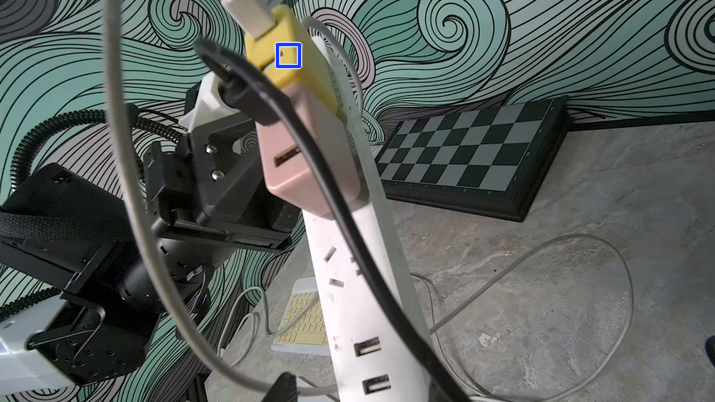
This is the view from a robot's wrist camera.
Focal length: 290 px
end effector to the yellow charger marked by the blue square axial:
7.1 centimetres
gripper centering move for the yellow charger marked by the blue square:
2.9 centimetres to the left, 9.1 centimetres up
